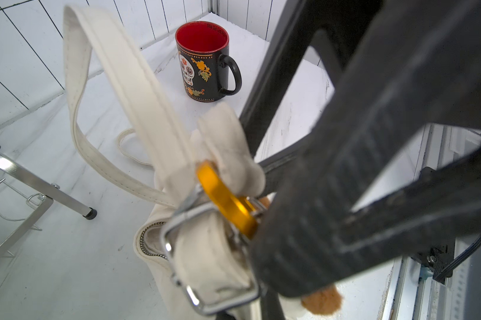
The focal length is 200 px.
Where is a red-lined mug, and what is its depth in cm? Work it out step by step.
Location: (203, 40)
Edges: (180, 67), (228, 55)
Size in pixels = √((228 - 180)² + (67 - 55)²) = 49 px
True size ≈ 9.4 cm
Depth = focal length × true size / size in pixels = 200 × 9.4 / 49 = 38.4 cm
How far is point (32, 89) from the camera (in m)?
0.397
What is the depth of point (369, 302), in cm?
29.2
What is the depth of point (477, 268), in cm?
33.4
